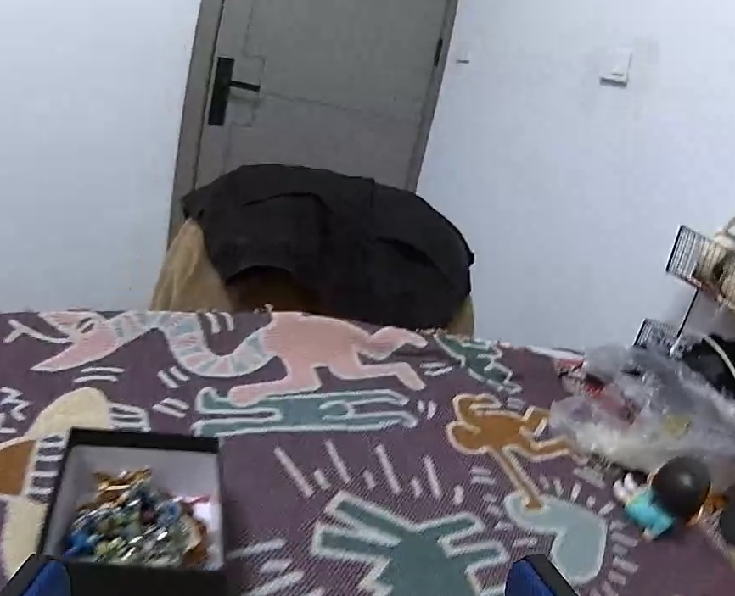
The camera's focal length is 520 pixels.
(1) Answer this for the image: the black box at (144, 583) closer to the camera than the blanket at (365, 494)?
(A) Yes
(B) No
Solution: A
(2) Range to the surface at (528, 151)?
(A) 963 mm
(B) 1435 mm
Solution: B
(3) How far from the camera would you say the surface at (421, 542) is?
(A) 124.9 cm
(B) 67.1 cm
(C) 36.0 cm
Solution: C
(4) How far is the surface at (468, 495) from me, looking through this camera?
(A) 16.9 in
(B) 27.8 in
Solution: A
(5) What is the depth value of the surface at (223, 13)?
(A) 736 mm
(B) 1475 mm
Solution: B
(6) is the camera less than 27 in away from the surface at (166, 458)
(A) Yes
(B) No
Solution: A
